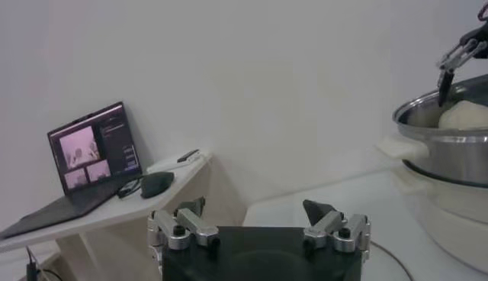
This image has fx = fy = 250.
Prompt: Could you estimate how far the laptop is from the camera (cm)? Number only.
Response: 87.3

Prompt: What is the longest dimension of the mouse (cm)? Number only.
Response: 7.7

